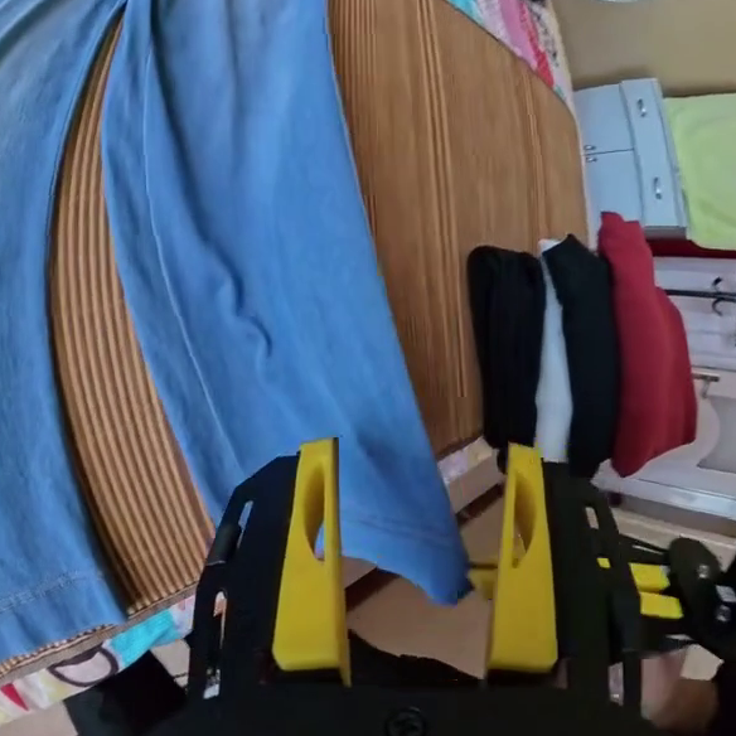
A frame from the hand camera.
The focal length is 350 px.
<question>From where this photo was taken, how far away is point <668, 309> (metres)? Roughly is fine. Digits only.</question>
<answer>0.39</answer>
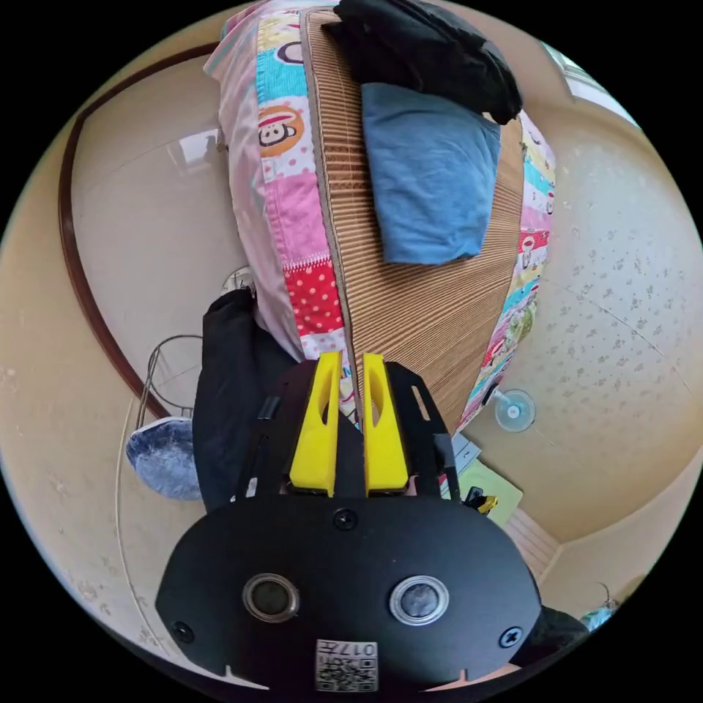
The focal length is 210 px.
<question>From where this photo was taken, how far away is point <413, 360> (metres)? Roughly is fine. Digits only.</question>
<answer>0.59</answer>
